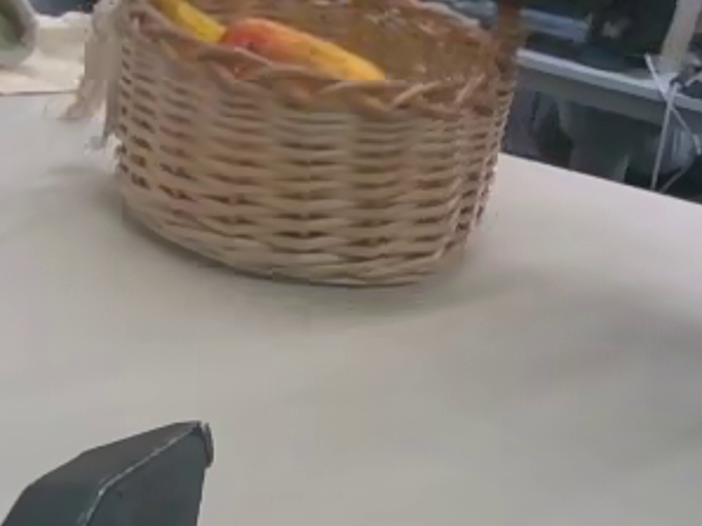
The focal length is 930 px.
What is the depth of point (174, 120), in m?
0.40
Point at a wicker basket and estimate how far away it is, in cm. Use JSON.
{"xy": [273, 170], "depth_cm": 39.3}
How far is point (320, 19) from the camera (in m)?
0.55
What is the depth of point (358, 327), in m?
0.40
